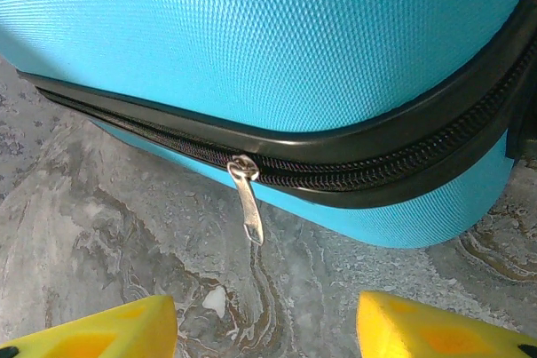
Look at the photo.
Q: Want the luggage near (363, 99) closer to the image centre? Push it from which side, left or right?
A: Right
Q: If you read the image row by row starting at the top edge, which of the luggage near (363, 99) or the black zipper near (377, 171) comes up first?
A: The luggage
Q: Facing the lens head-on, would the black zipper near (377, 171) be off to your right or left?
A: Left
